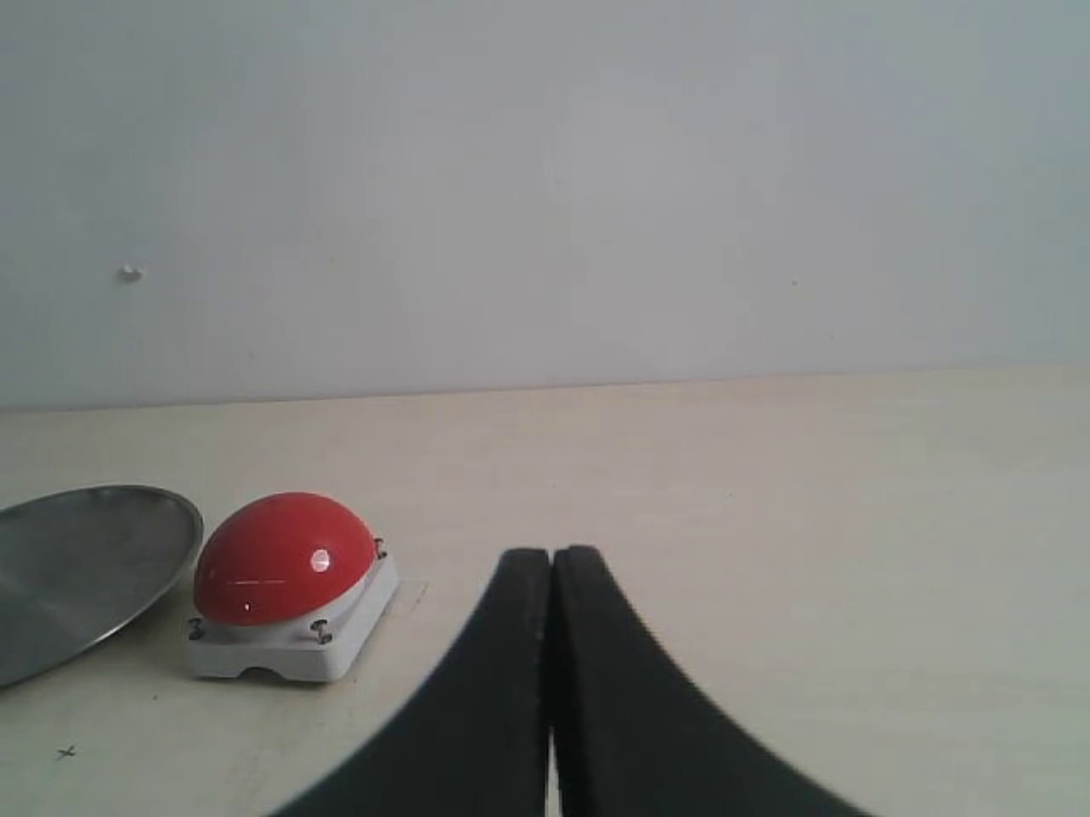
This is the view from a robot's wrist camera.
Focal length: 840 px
Give me the width of the red button at (285, 555), please.
102 mm

If I'm looking through this camera, how far away is the red button at (285, 555)?
413 mm

